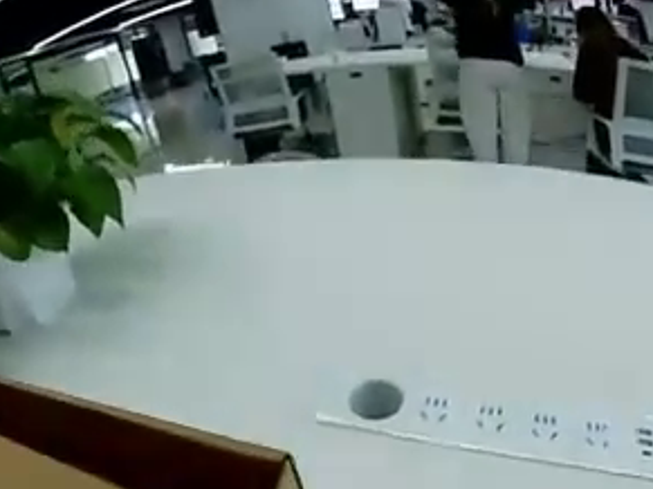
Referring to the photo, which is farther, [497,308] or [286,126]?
[286,126]

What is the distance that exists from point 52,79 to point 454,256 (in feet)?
20.060

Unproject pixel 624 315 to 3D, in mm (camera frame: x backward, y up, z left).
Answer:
(-403, -47, -299)

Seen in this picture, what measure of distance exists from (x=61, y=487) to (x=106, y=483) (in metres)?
0.025

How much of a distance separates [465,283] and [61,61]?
6.180 m

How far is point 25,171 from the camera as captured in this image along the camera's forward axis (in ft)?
1.318

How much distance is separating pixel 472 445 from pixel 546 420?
0.208ft

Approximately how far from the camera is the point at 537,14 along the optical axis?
159.72 inches

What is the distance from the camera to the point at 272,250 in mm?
593

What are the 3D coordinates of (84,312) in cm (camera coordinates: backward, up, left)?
(-52.6, -7.5, 29.6)

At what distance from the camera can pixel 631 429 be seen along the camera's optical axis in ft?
0.931

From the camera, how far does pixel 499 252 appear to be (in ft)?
1.733

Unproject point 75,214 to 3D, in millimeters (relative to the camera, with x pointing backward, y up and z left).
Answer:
(-502, 48, 287)

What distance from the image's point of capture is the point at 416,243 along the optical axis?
56.3 cm

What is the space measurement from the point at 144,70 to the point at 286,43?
1.793 meters

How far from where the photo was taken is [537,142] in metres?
2.546

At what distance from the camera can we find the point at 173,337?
0.448 metres

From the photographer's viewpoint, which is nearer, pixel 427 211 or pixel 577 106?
pixel 427 211

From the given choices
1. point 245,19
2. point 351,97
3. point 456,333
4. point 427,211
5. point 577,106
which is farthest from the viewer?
point 245,19

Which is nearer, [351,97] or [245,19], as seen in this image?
[351,97]

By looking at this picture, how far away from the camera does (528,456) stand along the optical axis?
0.279m

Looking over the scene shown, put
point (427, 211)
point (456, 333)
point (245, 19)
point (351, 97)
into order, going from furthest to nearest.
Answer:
1. point (245, 19)
2. point (351, 97)
3. point (427, 211)
4. point (456, 333)

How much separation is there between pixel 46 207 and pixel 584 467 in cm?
55.1
